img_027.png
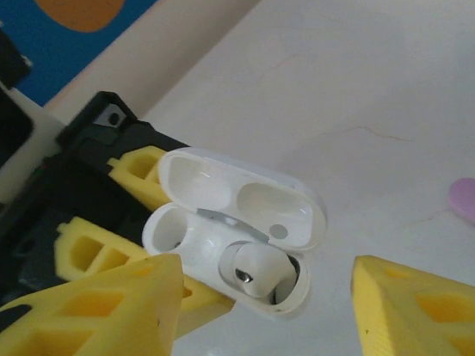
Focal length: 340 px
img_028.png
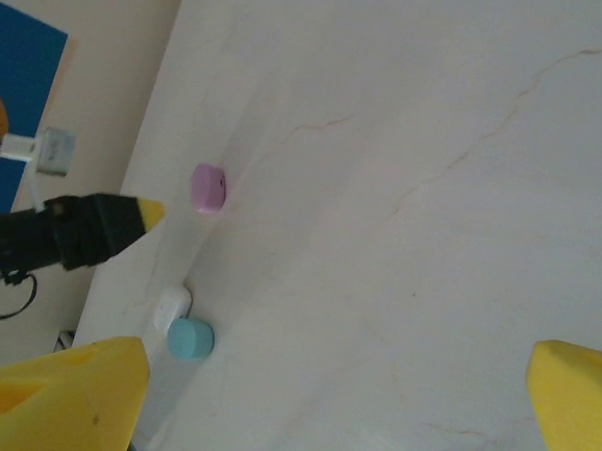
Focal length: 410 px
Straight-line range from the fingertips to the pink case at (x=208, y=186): 40.0 cm.
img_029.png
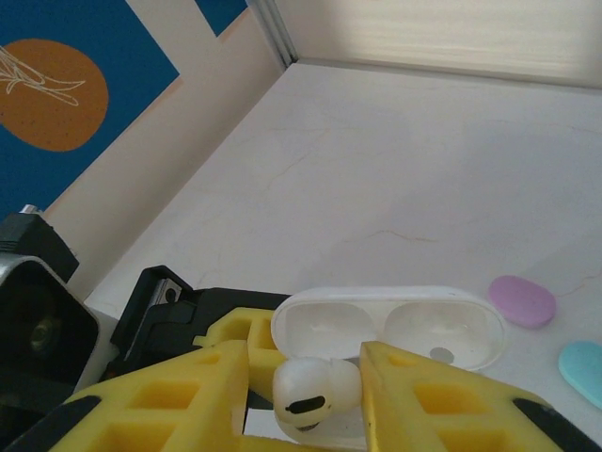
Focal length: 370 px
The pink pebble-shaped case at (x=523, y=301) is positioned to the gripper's right.
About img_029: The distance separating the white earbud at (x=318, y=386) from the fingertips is 1.3 cm.
